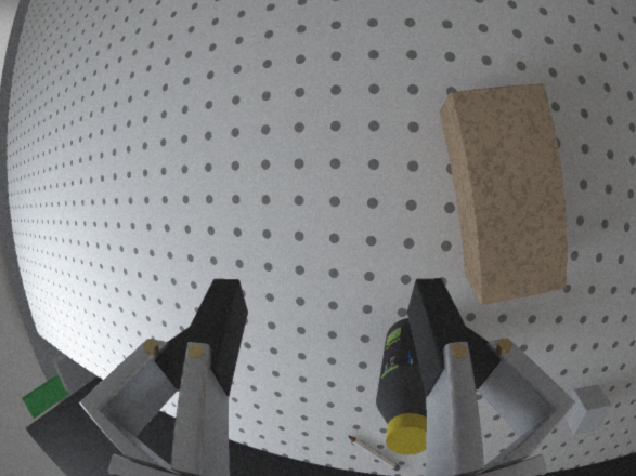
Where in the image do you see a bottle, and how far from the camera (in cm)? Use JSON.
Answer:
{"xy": [402, 393], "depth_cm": 18.0}

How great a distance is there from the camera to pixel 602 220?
0.198 m

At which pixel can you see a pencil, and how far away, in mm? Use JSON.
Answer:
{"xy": [374, 453], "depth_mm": 316}

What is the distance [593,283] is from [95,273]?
2.226ft

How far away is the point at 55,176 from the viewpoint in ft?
1.308

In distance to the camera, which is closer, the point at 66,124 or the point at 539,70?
the point at 539,70

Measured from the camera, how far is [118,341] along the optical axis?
426 millimetres

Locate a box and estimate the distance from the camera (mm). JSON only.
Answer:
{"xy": [507, 190], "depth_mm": 169}

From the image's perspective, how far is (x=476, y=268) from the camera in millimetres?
196

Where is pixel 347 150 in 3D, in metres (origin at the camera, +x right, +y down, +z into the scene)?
(0.026, -0.077, 0.258)

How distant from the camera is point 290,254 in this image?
0.294 metres

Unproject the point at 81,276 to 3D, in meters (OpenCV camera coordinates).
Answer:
(-0.427, 0.066, 0.422)

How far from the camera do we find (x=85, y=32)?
32.1 centimetres

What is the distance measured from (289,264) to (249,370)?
15.9cm

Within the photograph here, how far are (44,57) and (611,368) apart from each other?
3.614ft

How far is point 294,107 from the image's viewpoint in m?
0.262

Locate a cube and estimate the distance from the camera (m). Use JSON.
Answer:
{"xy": [587, 409], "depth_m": 0.195}

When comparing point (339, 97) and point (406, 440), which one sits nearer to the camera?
point (406, 440)

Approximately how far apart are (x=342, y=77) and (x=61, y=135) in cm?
49.9

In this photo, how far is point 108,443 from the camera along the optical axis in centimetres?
54.9

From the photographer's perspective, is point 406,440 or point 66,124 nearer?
point 406,440
